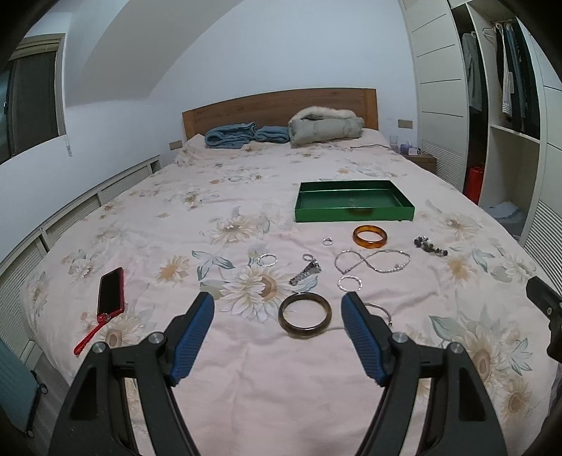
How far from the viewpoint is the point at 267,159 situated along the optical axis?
4.097ft

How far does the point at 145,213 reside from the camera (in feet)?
2.417

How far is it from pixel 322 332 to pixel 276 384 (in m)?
0.093

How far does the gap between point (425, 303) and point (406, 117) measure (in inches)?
83.69

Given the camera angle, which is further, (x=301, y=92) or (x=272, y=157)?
(x=301, y=92)

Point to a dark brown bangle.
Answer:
[304,315]

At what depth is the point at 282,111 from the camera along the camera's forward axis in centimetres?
172.1

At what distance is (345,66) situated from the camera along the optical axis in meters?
1.439

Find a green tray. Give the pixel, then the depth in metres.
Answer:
[355, 214], 0.485 metres

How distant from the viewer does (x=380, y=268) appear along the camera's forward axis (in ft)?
1.138

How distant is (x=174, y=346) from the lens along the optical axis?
2.60 inches

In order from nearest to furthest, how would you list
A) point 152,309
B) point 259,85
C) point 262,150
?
point 152,309, point 262,150, point 259,85

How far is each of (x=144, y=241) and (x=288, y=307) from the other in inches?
18.38

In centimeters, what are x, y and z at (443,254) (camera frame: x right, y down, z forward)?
(32.8, 3.7, 33.8)

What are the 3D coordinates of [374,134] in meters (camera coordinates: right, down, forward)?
(0.753, -0.798, 1.434)

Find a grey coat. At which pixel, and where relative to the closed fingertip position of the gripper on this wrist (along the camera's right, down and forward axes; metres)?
(324, 127), offset (0.321, -0.793, 1.217)

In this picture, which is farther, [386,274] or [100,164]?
[100,164]

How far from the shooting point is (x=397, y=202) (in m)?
0.554

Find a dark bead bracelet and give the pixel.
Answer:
(430, 245)

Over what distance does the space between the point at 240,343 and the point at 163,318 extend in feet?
0.461

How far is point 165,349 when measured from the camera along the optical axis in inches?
2.57

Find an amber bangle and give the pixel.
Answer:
(370,236)

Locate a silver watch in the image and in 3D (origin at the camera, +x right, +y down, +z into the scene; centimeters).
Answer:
(305,272), at (4.7, 6.1, 36.7)
